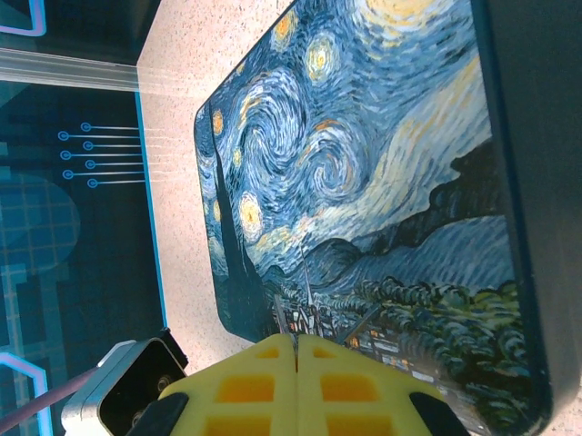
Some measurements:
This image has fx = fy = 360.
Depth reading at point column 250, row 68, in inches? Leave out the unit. 5.6
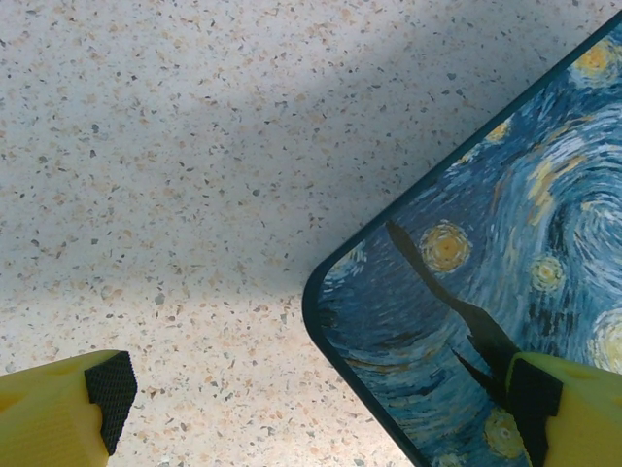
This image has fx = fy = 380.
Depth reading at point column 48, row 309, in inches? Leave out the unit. 6.4
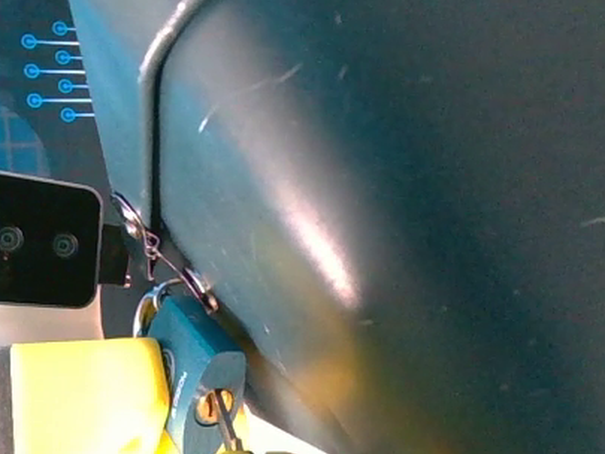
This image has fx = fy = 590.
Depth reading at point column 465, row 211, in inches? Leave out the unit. 2.6
